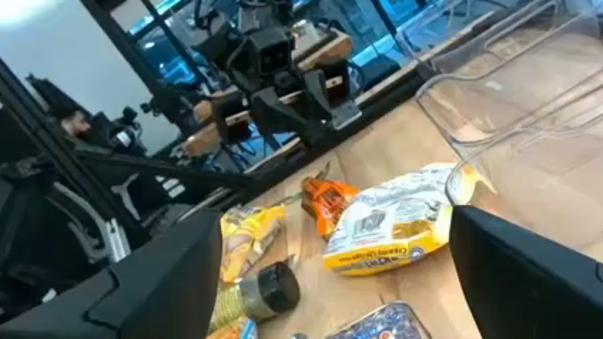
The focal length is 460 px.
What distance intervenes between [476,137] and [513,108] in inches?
2.16

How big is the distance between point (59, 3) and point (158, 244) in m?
4.061

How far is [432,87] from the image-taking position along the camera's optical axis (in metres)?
0.706

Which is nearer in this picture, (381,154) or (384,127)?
(381,154)

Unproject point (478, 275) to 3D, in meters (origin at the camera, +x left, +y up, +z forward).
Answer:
(-0.040, -0.024, 0.107)

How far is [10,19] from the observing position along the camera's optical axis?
136.33 inches

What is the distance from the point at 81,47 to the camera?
358.3 centimetres

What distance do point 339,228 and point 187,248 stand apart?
365 millimetres

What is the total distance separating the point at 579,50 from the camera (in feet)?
1.561

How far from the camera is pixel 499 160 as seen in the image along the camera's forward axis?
1.486 ft

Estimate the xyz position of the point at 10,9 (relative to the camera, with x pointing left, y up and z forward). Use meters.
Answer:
(2.197, 1.212, 3.444)

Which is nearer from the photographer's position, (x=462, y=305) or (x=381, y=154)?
(x=462, y=305)

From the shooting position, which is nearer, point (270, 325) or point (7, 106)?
point (270, 325)

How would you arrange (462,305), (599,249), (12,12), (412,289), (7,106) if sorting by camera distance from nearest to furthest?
(599,249) < (462,305) < (412,289) < (7,106) < (12,12)

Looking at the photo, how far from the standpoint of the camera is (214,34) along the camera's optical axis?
585 mm

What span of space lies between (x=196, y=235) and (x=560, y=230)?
31.8 cm

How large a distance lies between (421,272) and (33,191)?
2.439ft

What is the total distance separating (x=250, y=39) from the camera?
55.9cm

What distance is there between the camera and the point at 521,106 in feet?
1.679

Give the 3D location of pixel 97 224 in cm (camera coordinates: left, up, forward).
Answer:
(35.9, -9.6, 82.2)

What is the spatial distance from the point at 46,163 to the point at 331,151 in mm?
482

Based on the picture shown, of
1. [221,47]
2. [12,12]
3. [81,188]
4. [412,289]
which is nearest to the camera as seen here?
[412,289]

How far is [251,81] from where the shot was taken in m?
0.590
